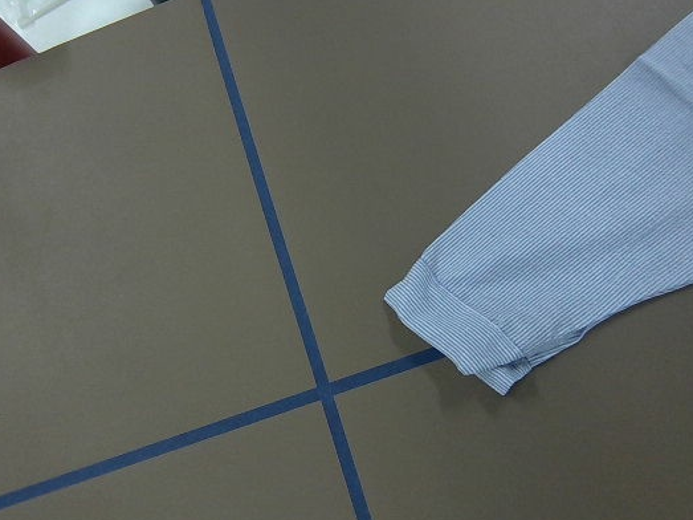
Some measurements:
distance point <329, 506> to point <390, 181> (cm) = 25
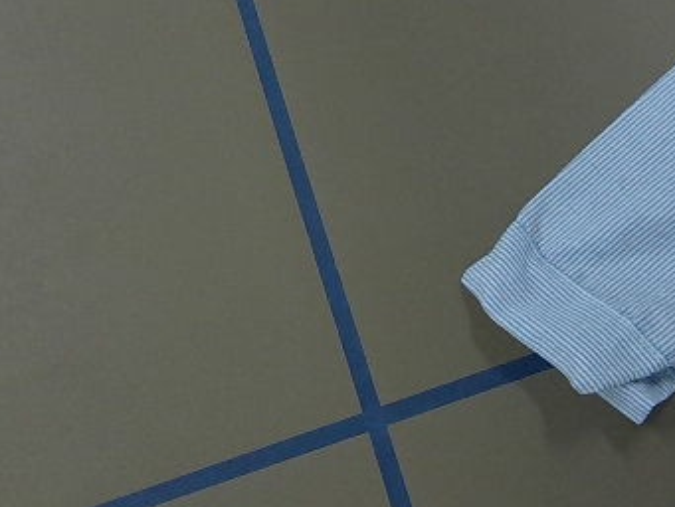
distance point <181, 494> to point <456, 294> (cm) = 18
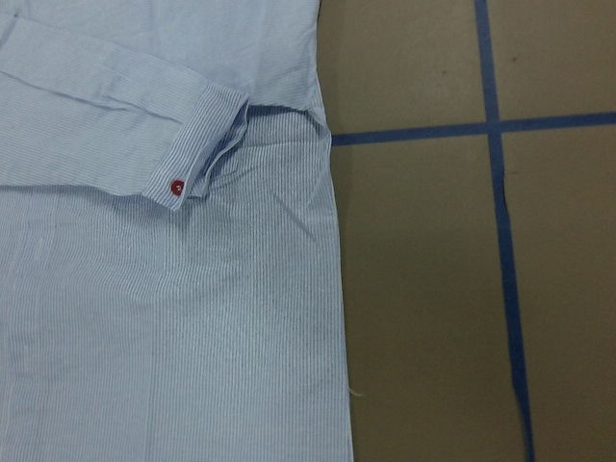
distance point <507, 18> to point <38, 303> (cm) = 46
